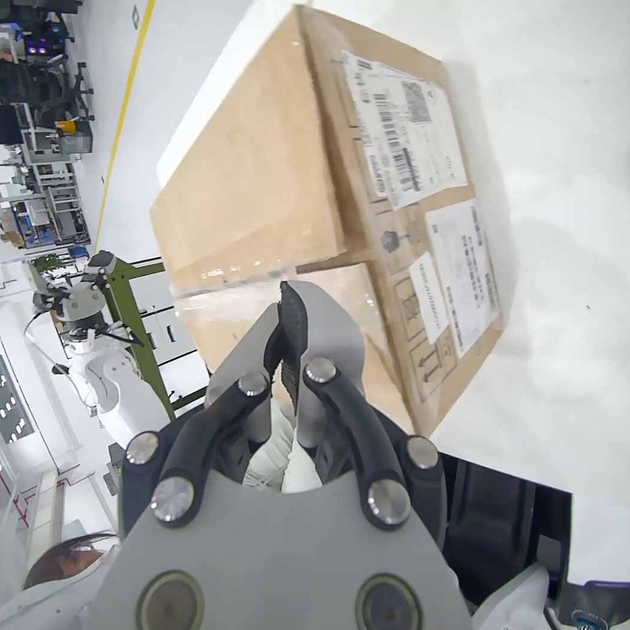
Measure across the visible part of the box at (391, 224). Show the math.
Actual span ≈ 26.1 cm
Edges: (209, 121), (495, 283)
Span in pixels = √((495 − 209)² + (283 − 121)²) = 329 px
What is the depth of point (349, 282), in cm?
14.7
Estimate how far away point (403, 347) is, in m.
0.147
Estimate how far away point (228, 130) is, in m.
0.184
